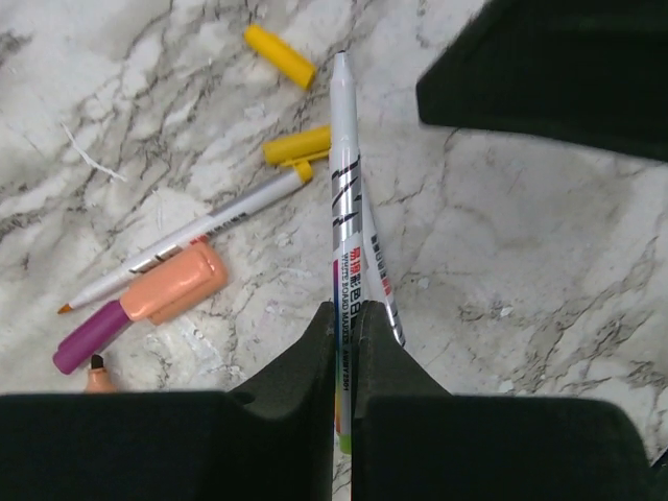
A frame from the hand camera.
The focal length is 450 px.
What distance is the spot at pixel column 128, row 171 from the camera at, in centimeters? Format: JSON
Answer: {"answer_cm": 23.2}
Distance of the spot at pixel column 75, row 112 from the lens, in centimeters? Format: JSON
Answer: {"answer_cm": 23.6}
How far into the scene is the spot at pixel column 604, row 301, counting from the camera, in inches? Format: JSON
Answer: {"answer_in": 9.0}
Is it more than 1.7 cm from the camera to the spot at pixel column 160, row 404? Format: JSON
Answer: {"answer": true}
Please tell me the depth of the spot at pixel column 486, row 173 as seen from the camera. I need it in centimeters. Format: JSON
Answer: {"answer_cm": 23.6}
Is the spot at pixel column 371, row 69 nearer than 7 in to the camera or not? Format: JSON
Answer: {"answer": false}
